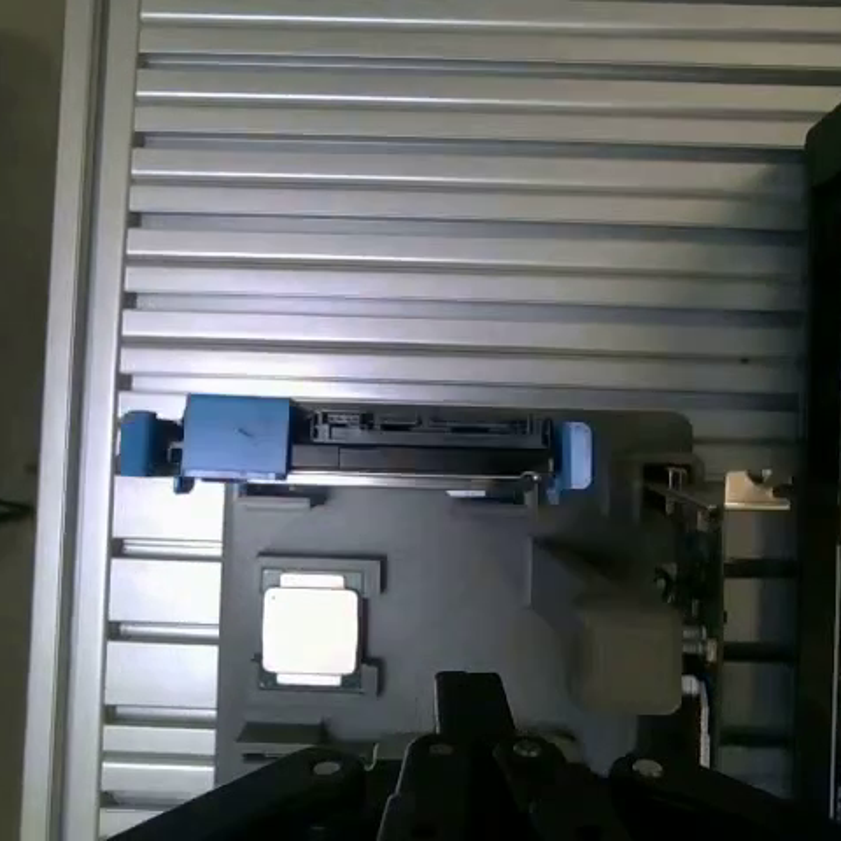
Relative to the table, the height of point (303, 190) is zero centimetres.
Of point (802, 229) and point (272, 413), point (802, 229) is lower.
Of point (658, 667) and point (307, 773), point (658, 667) is lower.
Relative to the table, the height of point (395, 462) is sixteen centimetres.
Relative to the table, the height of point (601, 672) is fifteen centimetres.
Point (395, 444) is sixteen centimetres above the table.
